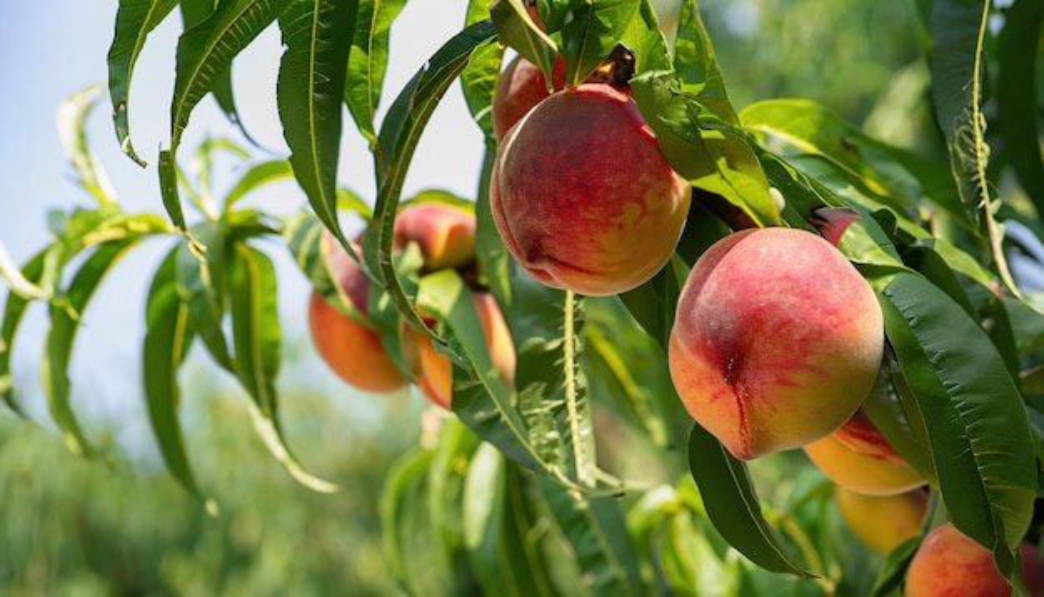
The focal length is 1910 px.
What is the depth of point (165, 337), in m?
0.95
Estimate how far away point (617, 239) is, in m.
0.62
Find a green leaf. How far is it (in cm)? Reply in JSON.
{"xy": [401, 155], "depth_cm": 64.9}
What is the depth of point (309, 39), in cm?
64.9
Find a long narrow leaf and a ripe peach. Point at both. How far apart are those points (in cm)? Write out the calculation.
Long narrow leaf: at (964, 412), depth ≈ 59.7 cm
Ripe peach: at (774, 341), depth ≈ 59.2 cm
Gap across the image ≈ 6.4 cm
Depth gap = 59.7 - 59.2 = 0.5 cm
Straight-line distance = sqrt(gap across the image^2 + depth gap^2) = sqrt(6.4^2 + 0.5^2) = 6.4 cm
